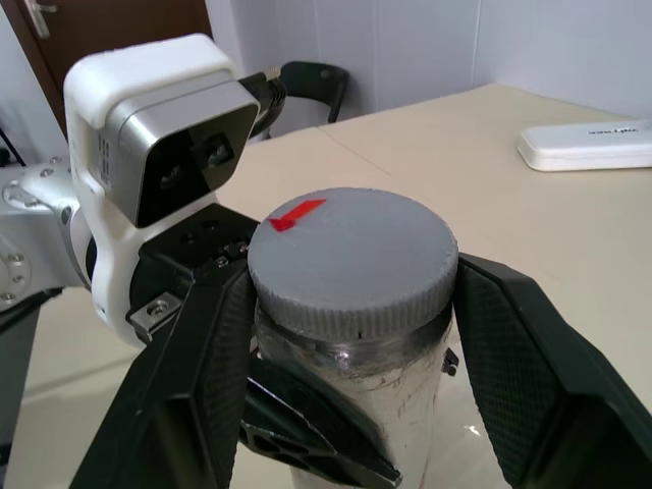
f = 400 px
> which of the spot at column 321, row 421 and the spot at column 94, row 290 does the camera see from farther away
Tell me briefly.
the spot at column 94, row 290
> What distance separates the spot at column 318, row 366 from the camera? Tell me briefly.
8.8 centimeters.
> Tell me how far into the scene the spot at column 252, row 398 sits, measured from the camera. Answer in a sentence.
The depth is 9.7 centimeters.
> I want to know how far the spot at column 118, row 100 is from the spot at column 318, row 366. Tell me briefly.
~7.8 centimeters
